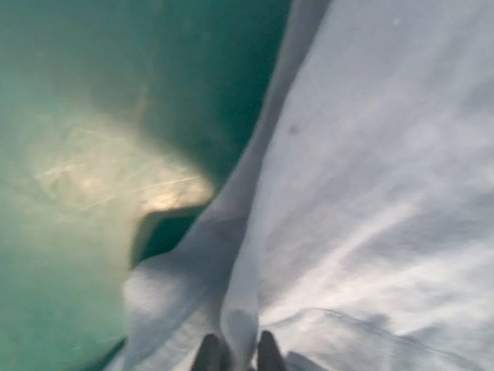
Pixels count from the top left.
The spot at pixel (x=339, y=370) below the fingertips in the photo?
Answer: yes
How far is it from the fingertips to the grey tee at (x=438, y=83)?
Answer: 0.087 meters
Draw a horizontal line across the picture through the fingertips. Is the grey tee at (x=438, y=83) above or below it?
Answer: above
